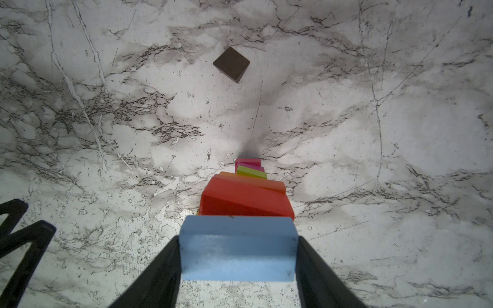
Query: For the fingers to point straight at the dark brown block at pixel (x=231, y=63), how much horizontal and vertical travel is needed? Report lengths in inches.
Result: I'd say 0.2 inches to the left and 3.1 inches up.
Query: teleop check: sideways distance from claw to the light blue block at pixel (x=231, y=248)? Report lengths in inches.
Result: Just about 0.1 inches to the left.
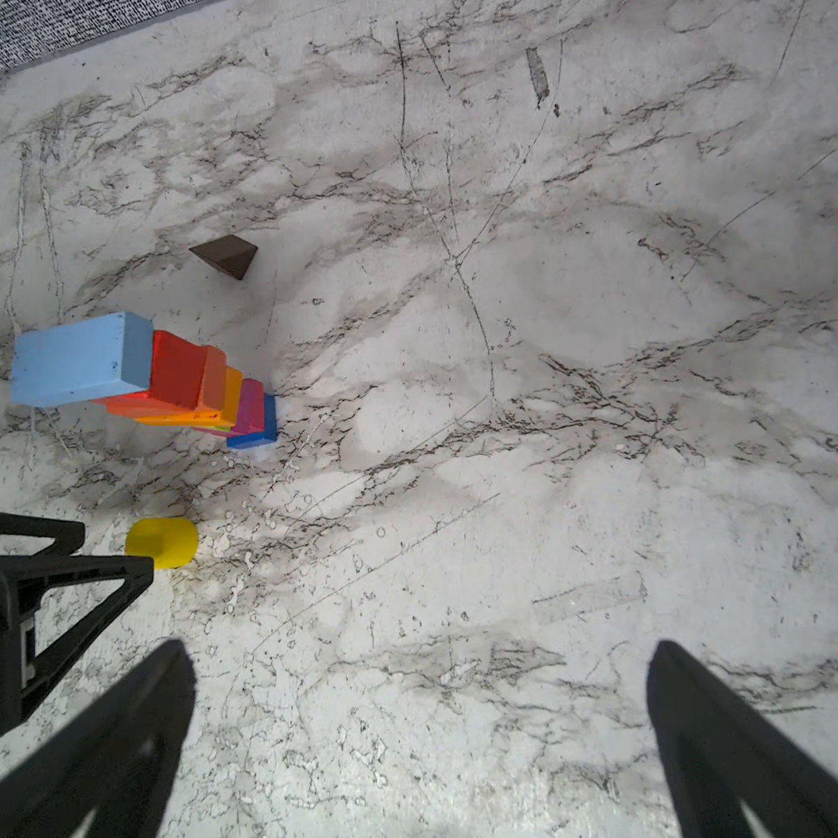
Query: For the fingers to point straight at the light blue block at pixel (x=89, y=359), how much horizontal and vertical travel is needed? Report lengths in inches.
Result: I'd say 5.3 inches to the left and 0.6 inches up.
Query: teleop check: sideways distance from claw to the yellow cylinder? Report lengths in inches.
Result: Just about 6.2 inches to the left.
